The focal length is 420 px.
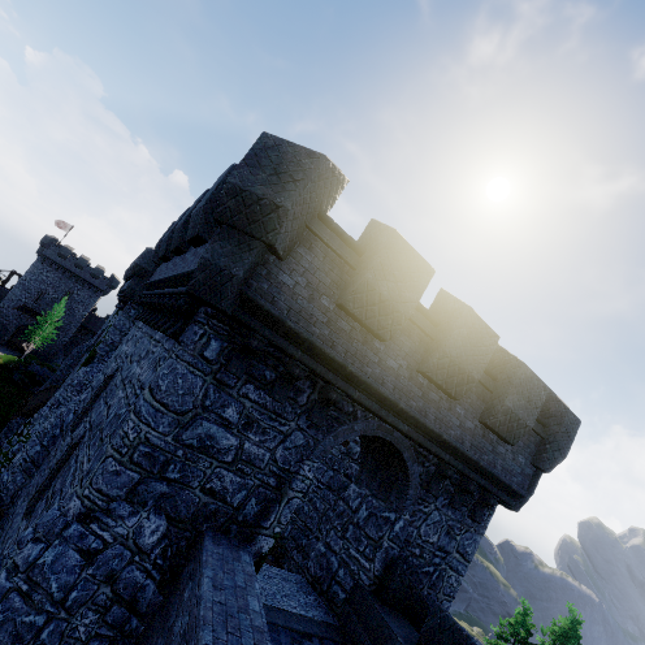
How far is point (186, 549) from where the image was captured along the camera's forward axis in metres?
7.49

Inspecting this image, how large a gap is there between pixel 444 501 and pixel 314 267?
706 centimetres

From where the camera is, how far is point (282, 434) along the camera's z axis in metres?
8.25

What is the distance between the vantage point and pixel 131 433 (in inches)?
280

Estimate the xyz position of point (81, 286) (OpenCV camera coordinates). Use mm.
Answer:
(-38062, -5551, 68414)

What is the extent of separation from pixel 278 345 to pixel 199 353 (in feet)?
4.59

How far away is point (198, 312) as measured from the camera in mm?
8176

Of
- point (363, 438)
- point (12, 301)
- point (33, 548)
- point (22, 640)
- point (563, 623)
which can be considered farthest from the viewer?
point (12, 301)

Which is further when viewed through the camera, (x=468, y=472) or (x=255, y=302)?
(x=468, y=472)

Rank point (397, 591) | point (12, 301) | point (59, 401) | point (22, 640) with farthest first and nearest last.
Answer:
point (12, 301) > point (59, 401) > point (397, 591) > point (22, 640)

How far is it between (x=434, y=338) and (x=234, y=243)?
188 inches

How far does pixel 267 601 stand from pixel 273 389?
4.50 metres

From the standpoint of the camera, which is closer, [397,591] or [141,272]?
[397,591]

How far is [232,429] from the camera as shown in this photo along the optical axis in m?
7.78

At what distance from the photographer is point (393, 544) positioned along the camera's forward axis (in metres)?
9.49

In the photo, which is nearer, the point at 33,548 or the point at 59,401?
the point at 33,548

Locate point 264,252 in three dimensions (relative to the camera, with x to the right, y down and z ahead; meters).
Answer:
(-0.98, -1.20, 7.33)

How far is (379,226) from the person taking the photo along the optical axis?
28.2 feet

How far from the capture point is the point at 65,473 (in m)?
8.91

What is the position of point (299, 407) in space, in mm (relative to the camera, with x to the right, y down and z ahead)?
(-445, 1734, 8399)

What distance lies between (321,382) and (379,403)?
1.35m

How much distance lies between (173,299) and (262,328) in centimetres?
272

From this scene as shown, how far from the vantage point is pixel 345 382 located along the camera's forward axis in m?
8.44
